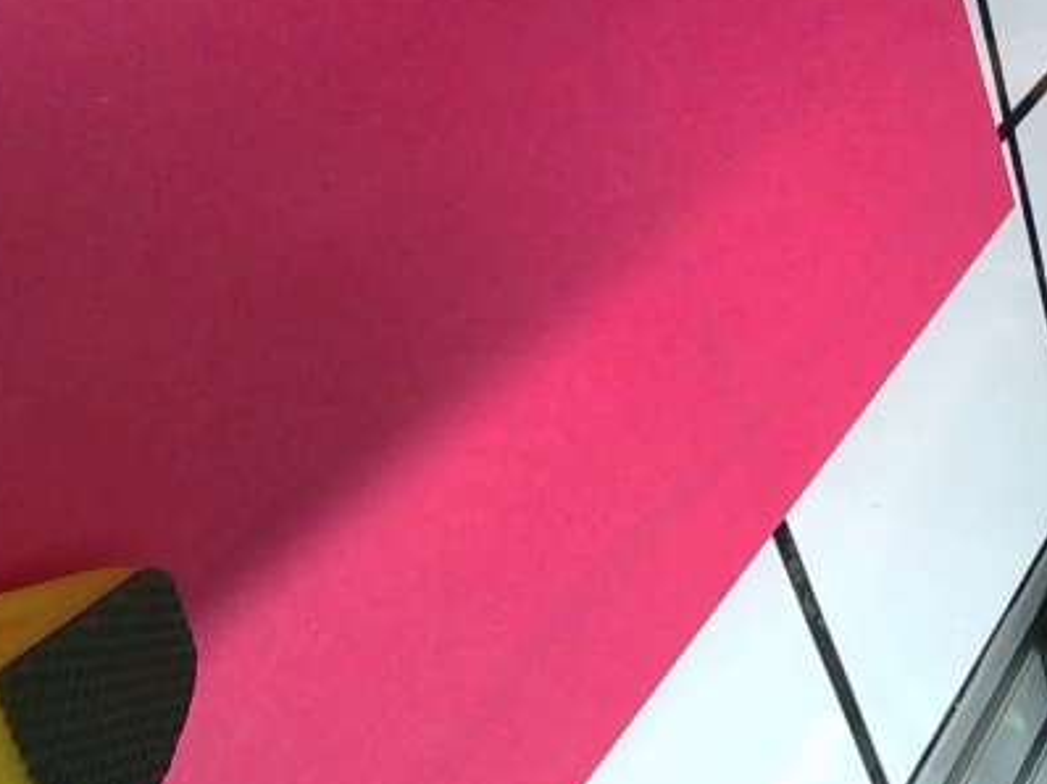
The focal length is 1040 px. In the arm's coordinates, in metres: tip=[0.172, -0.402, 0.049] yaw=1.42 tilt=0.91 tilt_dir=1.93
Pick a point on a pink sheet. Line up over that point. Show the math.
Pink sheet: at (416, 153)
Where the gripper would land: (424, 518)
Gap right in the image ≈ 0.000 m
Gap up in the image ≈ 0.042 m
Image right, in the arm's axes = (cos(yaw), sin(yaw)) = (cos(1.42), sin(1.42)) = (0.150, 0.989)
Image up, in the arm's axes = (-sin(yaw), cos(yaw)) = (-0.989, 0.150)
Move = gap right * image right + gap up * image up = 0.000 * (0.150, 0.989) + 0.042 * (-0.989, 0.150) = (-0.042, 0.006) m
New position = tip + move = (0.172, -0.402) + (-0.042, 0.006) = (0.130, -0.396) m
Length of the move = sqrt((-0.042)^2 + 0.006^2) = 0.042 m
Lined up to begin with (within 0.02 m)? 0.042 >= 0.02, so no
